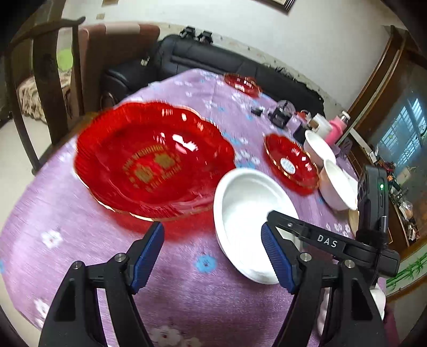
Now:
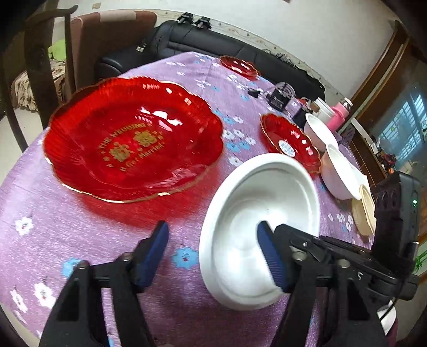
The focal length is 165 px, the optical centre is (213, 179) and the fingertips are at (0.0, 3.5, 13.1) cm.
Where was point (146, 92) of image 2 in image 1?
[162, 116]
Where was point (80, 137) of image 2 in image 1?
[105, 157]
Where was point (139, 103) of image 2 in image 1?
[155, 126]
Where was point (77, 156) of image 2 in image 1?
[104, 175]
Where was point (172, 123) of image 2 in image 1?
[188, 148]
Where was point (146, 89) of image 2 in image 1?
[162, 114]
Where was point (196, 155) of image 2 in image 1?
[212, 178]
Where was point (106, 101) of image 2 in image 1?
[125, 123]
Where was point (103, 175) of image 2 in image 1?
[130, 194]
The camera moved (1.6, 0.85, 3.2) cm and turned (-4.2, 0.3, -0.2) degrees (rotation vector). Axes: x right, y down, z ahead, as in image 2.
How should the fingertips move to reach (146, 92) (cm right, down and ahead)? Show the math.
Same point in image 1: (162, 116)
Lens distortion: too large to triangulate
Depth by eye ≈ 20.5 cm
Right of the camera ≈ -9.9 cm
Down from the camera ≈ -13.1 cm
Offset = (right, down, depth) − fingertips = (-9.9, -13.1, 20.5) − (0.0, 3.5, 13.1) = (-9.9, -16.6, 7.4) cm
Between the fingers? no
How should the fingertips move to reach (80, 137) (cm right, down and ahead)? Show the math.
Same point in image 1: (105, 157)
Lens distortion: too large to triangulate
Depth by eye ≈ 14.4 cm
Right of the camera ≈ -15.8 cm
Down from the camera ≈ -5.1 cm
Offset = (right, down, depth) − fingertips = (-15.8, -5.1, 14.4) − (0.0, 3.5, 13.1) = (-15.8, -8.6, 1.3) cm
Between the fingers? no
